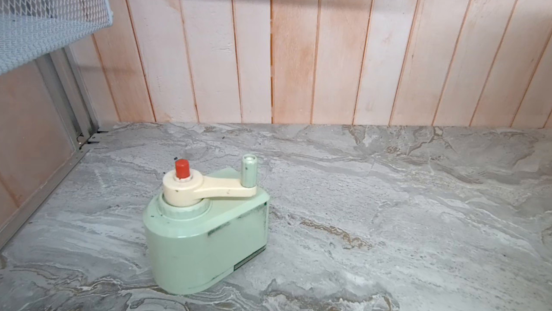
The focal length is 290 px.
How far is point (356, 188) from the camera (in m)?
0.336
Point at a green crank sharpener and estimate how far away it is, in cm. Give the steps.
Position in the image: (207, 214)
Edge pixels: (145, 229), (267, 220)
Size in the image = sqrt((267 - 145)**2 + (229 - 220)**2) = 122 px
Physical size ~ 8.7 cm
Distance from the camera = focal length * physical size / size in the image = 290 * 8.7 / 122 = 20.7 cm
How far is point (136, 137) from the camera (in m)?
0.401
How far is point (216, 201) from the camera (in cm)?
20.6
